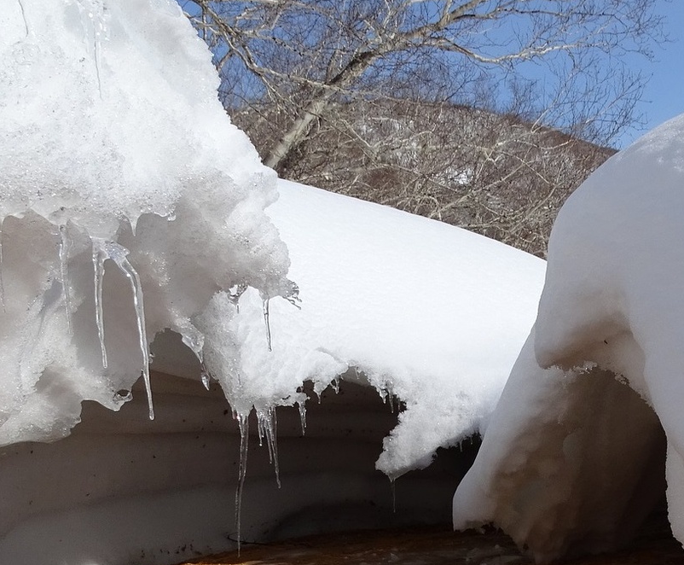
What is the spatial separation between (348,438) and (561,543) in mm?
889

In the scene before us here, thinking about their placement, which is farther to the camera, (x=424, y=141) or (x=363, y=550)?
(x=424, y=141)

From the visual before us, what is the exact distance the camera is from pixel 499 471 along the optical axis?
6.62 ft

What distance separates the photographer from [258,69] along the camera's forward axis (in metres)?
6.39

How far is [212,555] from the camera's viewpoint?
2.47 meters

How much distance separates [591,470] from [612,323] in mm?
796

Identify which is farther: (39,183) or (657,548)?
(657,548)

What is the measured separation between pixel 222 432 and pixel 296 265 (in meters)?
0.63

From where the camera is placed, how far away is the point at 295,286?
61.1 inches

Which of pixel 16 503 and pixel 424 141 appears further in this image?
pixel 424 141

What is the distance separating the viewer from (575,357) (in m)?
1.48

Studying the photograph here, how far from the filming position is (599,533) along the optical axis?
2.23 m

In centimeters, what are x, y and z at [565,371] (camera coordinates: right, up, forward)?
(47, -19, 168)

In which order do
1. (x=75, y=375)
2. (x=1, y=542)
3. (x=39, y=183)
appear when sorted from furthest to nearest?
(x=1, y=542) > (x=75, y=375) > (x=39, y=183)

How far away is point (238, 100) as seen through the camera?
807 cm

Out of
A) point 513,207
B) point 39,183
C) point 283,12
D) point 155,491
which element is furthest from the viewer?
point 513,207

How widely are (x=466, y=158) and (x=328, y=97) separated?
5.64 ft

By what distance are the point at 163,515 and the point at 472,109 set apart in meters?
7.70

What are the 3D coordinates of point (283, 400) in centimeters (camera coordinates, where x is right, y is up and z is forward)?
(-14, -28, 194)

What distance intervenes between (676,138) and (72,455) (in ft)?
5.48

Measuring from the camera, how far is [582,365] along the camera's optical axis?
1.56 m

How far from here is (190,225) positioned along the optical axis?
139cm

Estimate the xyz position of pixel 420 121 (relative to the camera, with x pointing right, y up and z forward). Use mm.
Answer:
(833, 1702, 8493)
